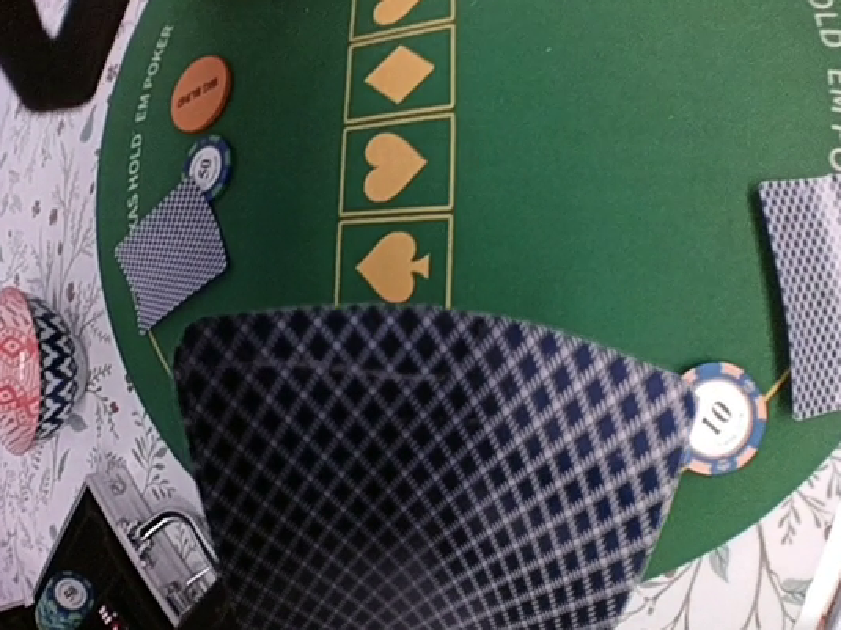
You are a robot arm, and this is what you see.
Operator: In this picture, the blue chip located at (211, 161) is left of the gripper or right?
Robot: Confirmed: left.
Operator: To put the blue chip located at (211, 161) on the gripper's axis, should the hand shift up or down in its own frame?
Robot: Go up.
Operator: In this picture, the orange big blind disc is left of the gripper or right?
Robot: Confirmed: left.
